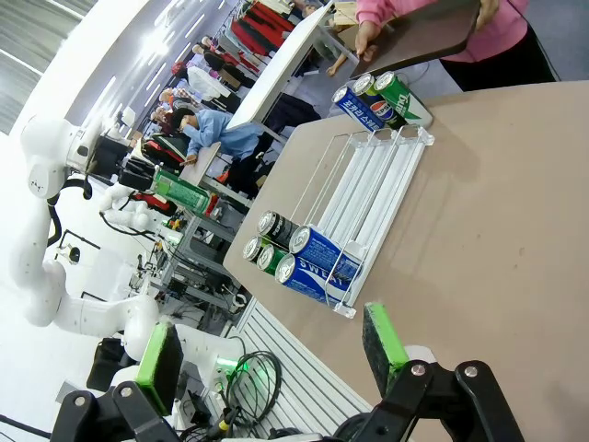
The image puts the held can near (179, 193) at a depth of 67.9 cm.
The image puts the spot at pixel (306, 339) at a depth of 64.0 cm.
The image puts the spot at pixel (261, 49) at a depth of 385.6 cm.
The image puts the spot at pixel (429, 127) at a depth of 62.8 cm.
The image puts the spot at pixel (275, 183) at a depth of 113.0 cm.
